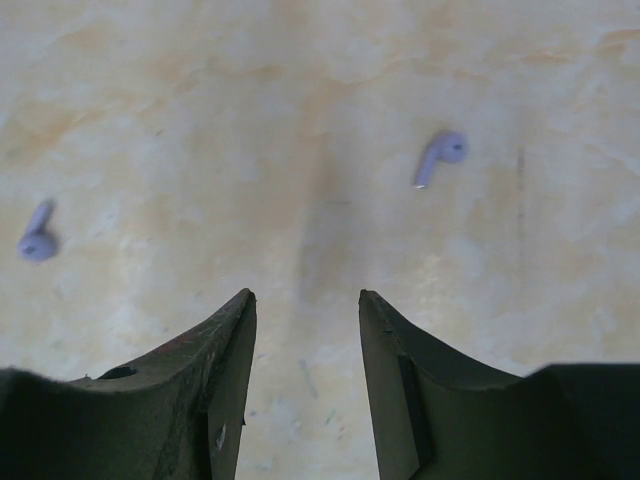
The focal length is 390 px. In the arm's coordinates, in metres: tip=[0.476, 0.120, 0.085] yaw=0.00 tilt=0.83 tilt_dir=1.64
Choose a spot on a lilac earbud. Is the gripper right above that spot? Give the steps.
Lilac earbud: pixel (447, 147)
Spot straight below the gripper: (320, 274)
Offset right in the image ≈ 0.064 m
Offset up in the image ≈ 0.067 m
Image right, in the arm's axes = (cos(yaw), sin(yaw)) = (cos(0.00), sin(0.00)) = (1.000, 0.000)
Image up, in the arm's axes = (-sin(yaw), cos(yaw)) = (0.000, 1.000)
Move = offset right × image right + offset up × image up = 0.064 × (1.000, 0.000) + 0.067 × (0.000, 1.000) = (0.064, 0.067) m
Target = tip + move = (0.476, 0.120) + (0.064, 0.067) = (0.540, 0.187) m
Length of the move = √(0.064² + 0.067²) = 0.093 m
Lined up (within 0.02 m)? 0.093 ≥ 0.02, so no
